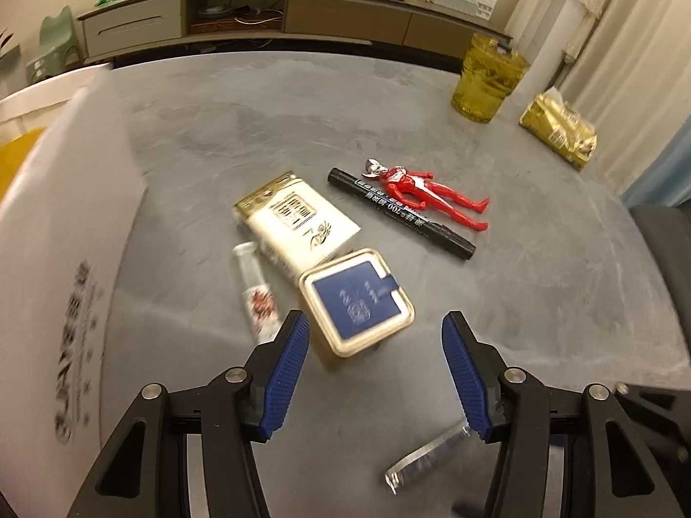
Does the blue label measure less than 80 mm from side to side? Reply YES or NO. YES
